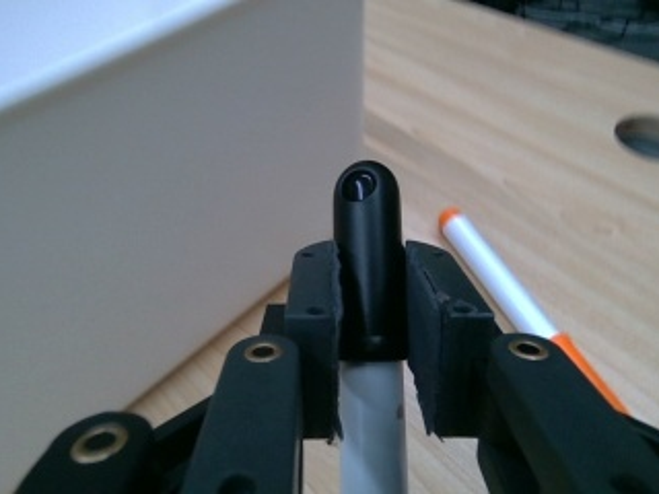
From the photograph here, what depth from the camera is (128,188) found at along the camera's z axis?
0.427ft

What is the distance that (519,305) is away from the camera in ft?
0.676

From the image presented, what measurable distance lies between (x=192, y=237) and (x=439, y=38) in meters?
0.324

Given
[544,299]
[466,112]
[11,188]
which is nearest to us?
[11,188]

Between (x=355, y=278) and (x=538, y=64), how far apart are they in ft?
1.113

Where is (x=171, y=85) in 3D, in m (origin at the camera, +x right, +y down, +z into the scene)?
(-0.043, -0.044, 0.121)

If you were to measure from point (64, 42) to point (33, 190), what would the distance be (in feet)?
0.624

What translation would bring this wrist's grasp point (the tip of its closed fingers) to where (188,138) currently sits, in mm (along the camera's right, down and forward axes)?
(-52, -39, 23)

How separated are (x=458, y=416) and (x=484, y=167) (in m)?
0.237

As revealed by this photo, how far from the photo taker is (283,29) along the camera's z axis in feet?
0.456

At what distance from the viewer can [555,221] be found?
0.253 metres

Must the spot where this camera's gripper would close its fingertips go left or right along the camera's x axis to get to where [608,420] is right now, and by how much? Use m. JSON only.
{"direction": "right", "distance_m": 0.024}

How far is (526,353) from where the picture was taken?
70 millimetres

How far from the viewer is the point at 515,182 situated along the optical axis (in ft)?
0.900

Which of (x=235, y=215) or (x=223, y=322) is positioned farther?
(x=223, y=322)

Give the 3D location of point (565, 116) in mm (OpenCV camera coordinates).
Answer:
(165, -91, 310)

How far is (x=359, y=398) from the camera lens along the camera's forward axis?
91 millimetres

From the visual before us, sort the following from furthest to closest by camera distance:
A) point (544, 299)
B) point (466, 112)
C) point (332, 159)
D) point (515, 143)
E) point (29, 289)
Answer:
point (466, 112)
point (515, 143)
point (544, 299)
point (332, 159)
point (29, 289)

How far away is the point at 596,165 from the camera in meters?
0.278

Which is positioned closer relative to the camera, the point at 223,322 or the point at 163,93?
the point at 163,93

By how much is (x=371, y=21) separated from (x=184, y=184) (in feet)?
1.123

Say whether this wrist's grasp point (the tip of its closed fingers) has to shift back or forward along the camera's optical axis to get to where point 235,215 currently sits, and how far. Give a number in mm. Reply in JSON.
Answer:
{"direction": "forward", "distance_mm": 61}

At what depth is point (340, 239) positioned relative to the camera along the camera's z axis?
10.1 centimetres

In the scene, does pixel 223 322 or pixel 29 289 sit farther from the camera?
pixel 223 322

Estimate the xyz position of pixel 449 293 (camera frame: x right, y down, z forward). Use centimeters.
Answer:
(2.1, 0.8, 7.7)

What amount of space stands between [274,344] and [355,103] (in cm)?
14.3

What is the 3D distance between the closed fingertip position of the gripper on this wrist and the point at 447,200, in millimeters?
172
